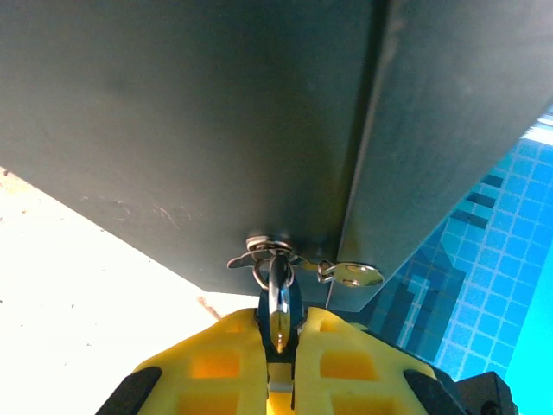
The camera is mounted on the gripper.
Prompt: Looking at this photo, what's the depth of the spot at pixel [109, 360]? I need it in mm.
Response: Around 183 millimeters.

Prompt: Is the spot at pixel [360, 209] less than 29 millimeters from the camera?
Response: no

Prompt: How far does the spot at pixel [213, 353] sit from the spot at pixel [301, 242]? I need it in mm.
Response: ~32 millimeters

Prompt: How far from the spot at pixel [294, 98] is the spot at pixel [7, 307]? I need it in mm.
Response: Roughly 128 millimeters.

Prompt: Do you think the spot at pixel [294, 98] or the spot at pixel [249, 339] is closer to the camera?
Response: The spot at pixel [294, 98], it seems.

